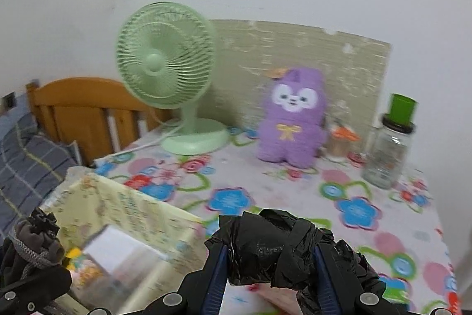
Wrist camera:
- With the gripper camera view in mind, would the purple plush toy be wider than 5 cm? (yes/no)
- Yes.
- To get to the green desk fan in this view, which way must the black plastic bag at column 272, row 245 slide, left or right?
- Left.
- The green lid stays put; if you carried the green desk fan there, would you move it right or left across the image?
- Right.
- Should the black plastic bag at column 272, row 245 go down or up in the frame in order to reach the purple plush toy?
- Up.
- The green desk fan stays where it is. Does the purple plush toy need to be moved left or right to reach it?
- Left.
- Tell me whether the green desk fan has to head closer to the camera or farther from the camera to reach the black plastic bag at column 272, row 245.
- Closer.
